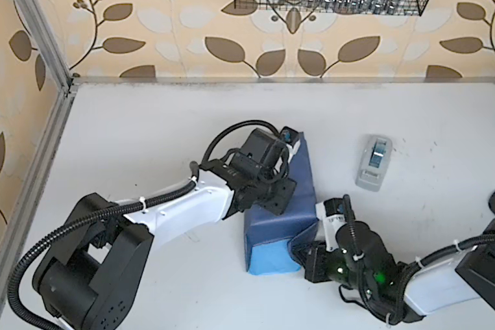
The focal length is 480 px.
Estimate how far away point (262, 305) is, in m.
0.92
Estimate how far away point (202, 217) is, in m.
0.61
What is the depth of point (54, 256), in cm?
50.4
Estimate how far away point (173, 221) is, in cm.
56.3
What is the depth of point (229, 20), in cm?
112.3
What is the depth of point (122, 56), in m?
1.21
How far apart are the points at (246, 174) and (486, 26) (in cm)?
76.0
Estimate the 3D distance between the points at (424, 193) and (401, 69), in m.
0.37
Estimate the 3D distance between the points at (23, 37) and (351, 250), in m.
0.87
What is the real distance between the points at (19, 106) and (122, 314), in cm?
72.6
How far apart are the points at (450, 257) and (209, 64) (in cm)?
79.6
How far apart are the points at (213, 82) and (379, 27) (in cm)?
43.2
